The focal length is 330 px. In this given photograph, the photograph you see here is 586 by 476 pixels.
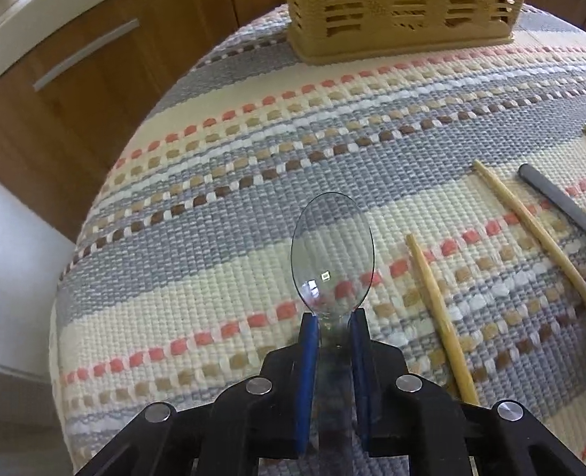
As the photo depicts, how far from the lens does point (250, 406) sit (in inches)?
2.86

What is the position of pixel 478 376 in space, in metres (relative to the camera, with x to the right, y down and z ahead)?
(0.074, 0.057, 0.109)

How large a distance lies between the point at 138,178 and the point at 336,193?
0.118 m

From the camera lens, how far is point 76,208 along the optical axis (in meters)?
0.441

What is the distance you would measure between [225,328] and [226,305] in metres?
0.010

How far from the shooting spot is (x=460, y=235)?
135 mm

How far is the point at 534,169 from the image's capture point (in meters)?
0.140

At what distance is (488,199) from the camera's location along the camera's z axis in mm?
140

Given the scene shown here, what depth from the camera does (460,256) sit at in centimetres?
13.1

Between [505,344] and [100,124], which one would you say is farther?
[100,124]

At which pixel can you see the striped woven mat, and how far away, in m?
(227, 219), 0.158 m

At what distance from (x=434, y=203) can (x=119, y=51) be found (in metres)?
0.352

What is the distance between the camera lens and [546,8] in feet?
1.261

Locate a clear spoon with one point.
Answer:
(331, 255)

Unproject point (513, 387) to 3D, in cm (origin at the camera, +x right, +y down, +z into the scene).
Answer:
(8.9, 6.3, 10.4)

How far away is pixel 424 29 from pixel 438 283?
0.565ft

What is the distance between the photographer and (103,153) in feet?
1.283

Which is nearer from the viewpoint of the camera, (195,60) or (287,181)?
(287,181)

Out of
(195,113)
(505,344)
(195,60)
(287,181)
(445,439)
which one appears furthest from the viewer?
(195,60)
